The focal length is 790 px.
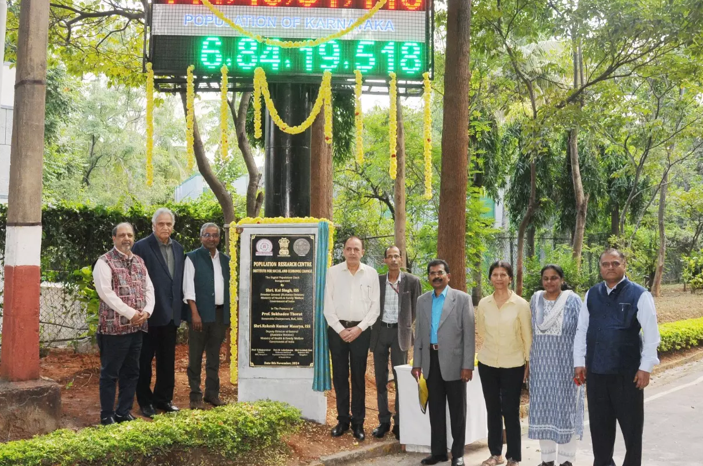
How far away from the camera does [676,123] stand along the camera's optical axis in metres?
21.0

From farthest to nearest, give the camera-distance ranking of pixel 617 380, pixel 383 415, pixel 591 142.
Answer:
pixel 591 142
pixel 383 415
pixel 617 380

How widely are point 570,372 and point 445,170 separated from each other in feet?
14.0

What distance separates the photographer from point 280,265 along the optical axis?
8175 mm

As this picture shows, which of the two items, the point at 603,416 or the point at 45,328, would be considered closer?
the point at 603,416

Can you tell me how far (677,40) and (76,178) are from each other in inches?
1021

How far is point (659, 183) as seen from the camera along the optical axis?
2356 cm

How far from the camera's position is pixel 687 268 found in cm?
2646

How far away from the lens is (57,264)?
1150 centimetres

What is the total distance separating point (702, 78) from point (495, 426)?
12249 mm

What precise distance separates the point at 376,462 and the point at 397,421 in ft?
2.04

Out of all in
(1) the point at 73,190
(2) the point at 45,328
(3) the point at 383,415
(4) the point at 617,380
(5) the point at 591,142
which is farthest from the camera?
(1) the point at 73,190

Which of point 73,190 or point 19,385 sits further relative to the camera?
point 73,190

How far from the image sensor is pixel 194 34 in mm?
8208

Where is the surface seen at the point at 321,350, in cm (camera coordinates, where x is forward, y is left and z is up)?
(804, 30, -120)

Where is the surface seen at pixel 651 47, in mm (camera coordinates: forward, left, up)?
(15500, -5826, 3617)

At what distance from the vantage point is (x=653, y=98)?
21930mm

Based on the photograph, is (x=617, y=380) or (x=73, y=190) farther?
(x=73, y=190)

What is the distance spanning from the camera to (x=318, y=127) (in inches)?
472

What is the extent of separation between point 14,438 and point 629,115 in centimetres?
1874

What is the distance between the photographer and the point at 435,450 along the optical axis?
7.33 metres

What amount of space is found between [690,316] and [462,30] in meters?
12.0

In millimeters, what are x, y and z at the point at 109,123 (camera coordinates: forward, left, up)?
(39142, 12119, 5500)
